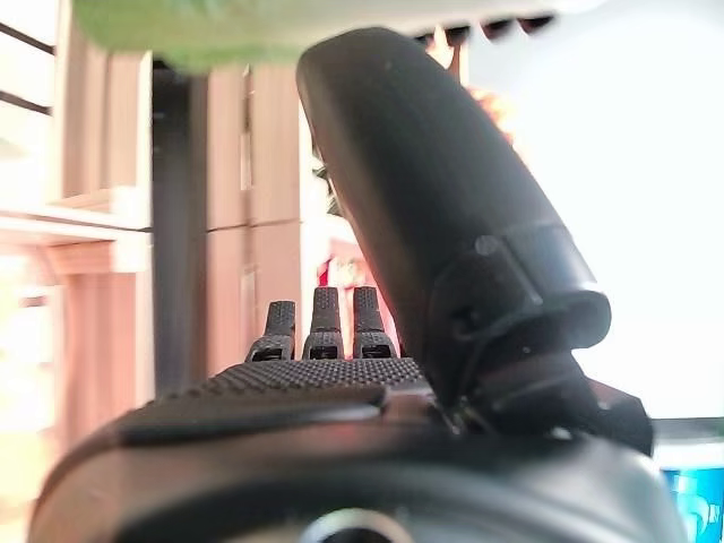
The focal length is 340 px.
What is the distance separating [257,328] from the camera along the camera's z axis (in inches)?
12.92

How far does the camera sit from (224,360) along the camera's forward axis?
345 mm

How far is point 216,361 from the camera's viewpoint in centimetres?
35.0
